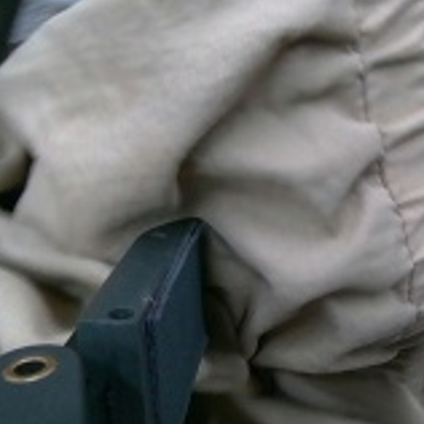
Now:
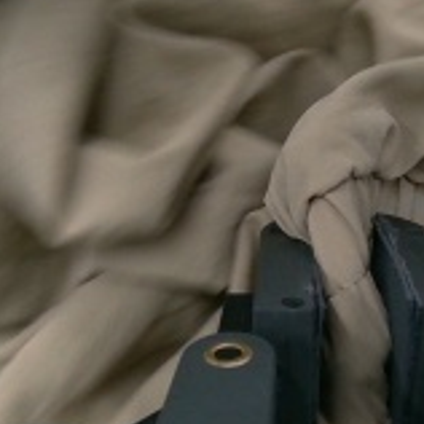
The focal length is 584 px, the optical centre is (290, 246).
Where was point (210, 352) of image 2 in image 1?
on the gripper
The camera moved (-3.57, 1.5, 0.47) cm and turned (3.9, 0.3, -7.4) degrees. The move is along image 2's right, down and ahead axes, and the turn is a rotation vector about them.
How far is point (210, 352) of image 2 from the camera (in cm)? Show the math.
Match in image 1: it moves with the camera, so can't triangulate
Depth ≈ 7.2 cm
